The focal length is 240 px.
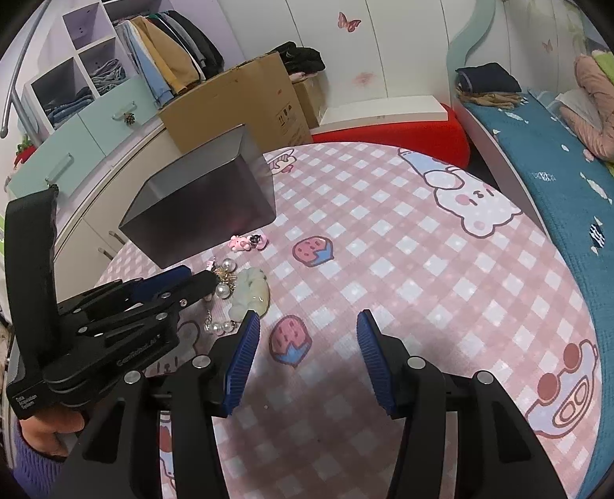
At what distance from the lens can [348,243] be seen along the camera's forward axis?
6.70 inches

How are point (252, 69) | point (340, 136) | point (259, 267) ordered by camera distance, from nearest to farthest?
1. point (259, 267)
2. point (252, 69)
3. point (340, 136)

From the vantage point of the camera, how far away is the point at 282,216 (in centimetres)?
21.3

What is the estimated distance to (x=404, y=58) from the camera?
0.94m

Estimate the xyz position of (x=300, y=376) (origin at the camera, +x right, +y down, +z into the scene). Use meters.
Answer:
(-0.004, 0.070, 0.122)

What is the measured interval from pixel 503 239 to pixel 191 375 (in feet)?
0.62

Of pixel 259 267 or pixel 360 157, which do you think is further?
pixel 360 157

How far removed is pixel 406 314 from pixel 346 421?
2.61 inches

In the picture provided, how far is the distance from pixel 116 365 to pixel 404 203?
210mm

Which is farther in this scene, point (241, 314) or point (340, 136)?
point (340, 136)

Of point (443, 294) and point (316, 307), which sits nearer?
point (443, 294)

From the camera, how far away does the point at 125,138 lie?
0.71 meters

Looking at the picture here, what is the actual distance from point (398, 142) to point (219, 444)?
48.11 inches

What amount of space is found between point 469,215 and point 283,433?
18.6 centimetres

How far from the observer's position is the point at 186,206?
183 mm

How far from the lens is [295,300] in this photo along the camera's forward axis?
0.15 meters

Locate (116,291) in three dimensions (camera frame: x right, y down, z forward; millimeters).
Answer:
(-146, 31, 142)

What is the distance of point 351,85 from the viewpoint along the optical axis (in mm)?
1147

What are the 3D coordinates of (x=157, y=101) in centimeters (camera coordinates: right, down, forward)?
(-67.4, -67.1, 79.6)

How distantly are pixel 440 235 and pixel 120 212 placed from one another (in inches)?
35.68

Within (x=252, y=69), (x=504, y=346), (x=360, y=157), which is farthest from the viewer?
(x=252, y=69)

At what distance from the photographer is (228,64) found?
42.05 inches

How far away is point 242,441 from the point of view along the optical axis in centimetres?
10.4
